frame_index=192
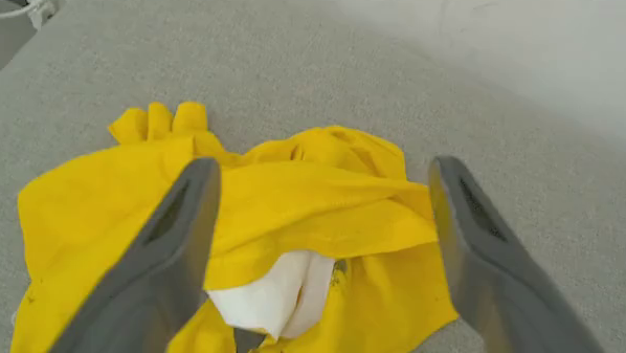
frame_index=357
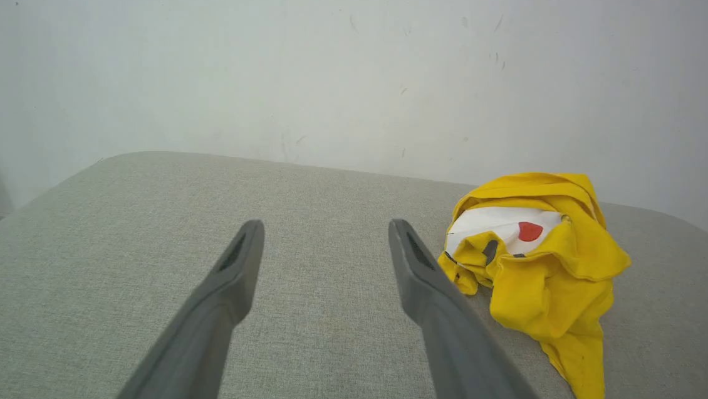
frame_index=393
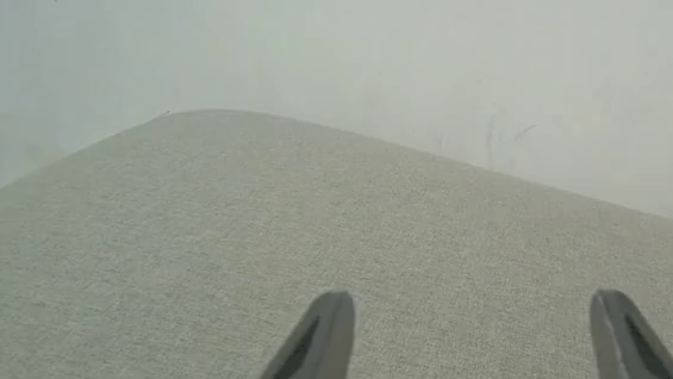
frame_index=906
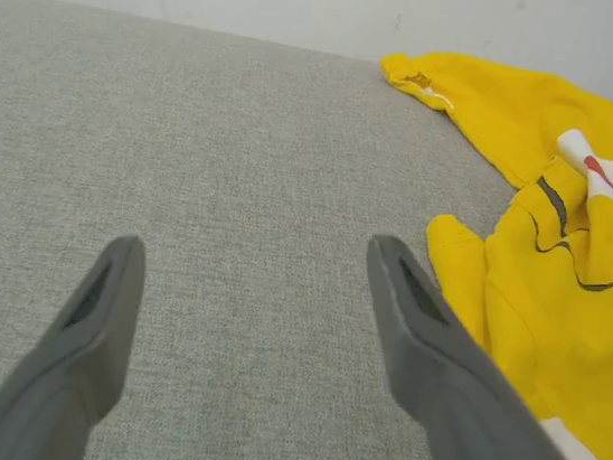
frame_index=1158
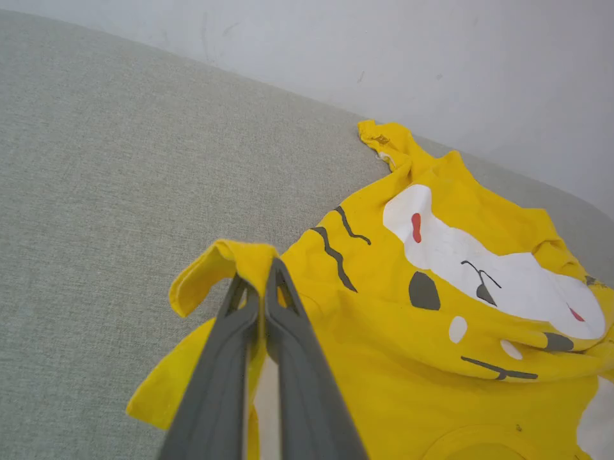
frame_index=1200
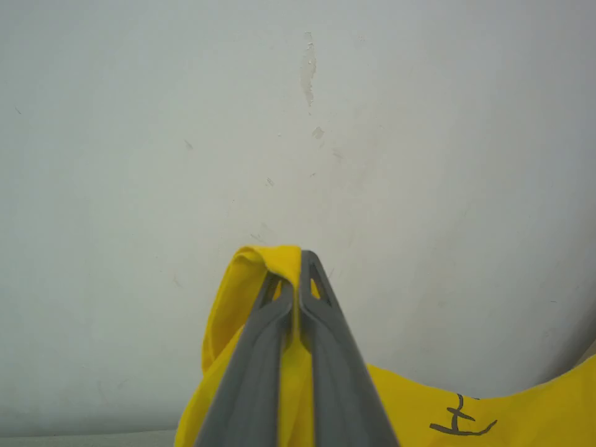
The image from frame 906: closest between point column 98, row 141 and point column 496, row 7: point column 98, row 141
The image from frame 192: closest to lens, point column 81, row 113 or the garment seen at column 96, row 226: the garment seen at column 96, row 226
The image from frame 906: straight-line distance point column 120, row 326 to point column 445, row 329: 0.05m
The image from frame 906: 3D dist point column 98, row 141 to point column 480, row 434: 0.25m
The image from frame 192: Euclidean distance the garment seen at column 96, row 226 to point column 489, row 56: 0.45m
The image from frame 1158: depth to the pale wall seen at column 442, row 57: 0.52m
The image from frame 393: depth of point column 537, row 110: 0.63m
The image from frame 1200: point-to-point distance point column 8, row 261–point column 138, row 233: 0.18m
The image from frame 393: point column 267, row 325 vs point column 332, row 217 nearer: point column 267, row 325
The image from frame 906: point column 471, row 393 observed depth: 0.07m
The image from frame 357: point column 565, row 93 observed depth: 0.62m
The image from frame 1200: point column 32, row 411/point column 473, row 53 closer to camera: point column 473, row 53
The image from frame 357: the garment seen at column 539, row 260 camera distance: 0.23m
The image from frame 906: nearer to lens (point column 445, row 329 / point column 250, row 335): point column 445, row 329
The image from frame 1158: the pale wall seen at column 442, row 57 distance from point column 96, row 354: 0.60m
